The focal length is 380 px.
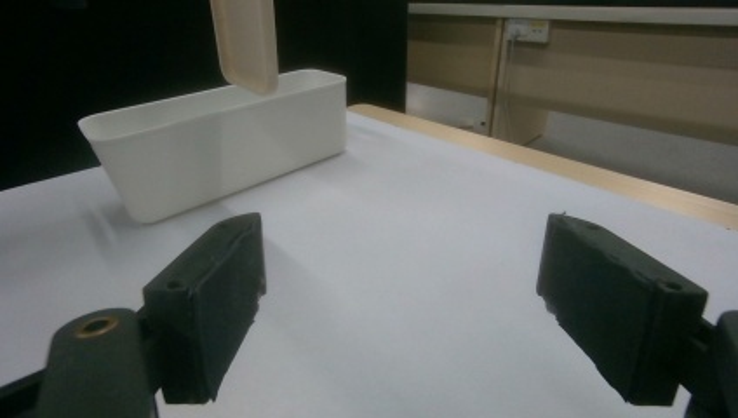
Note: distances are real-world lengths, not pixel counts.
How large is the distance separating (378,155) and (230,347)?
42.7 cm

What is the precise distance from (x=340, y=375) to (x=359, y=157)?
0.310 m

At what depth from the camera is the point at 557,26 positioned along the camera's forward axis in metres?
1.460

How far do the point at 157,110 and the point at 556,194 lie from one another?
1.429 ft

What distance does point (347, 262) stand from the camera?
313mm

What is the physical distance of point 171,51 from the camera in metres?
0.862

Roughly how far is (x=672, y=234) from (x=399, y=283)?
24.1 centimetres

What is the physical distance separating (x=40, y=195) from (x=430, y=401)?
0.496 meters

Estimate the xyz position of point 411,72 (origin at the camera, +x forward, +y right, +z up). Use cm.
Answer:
(205.1, 23.6, 74.2)

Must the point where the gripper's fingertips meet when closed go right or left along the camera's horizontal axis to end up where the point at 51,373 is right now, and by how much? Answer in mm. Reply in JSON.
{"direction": "left", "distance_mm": 52}

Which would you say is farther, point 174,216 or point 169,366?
point 174,216

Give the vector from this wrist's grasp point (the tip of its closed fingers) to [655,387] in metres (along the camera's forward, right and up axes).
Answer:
(-0.041, 0.045, -0.027)

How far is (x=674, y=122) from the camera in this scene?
135.4cm

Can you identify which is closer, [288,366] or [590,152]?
[288,366]

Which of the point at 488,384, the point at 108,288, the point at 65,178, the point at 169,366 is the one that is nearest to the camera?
the point at 169,366

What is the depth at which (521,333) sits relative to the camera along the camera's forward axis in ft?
0.796

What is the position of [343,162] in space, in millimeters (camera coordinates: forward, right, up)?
(475, -30, 58)

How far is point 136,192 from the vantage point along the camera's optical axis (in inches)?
13.80

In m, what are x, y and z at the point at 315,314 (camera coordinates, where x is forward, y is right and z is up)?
(0.266, -0.037, -0.074)

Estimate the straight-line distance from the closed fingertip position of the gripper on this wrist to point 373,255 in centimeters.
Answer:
20.9

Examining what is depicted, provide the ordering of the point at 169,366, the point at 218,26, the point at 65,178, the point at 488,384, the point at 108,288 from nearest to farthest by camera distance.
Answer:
the point at 169,366 < the point at 488,384 < the point at 108,288 < the point at 218,26 < the point at 65,178

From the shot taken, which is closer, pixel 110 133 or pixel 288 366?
pixel 288 366

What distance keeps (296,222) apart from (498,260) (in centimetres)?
18.8

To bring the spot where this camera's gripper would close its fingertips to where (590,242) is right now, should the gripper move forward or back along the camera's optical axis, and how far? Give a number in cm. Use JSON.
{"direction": "back", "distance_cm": 3.0}

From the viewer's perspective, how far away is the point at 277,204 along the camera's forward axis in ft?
1.302

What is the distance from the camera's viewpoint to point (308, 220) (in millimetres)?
368

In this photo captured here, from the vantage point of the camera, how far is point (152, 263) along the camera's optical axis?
32.3 centimetres
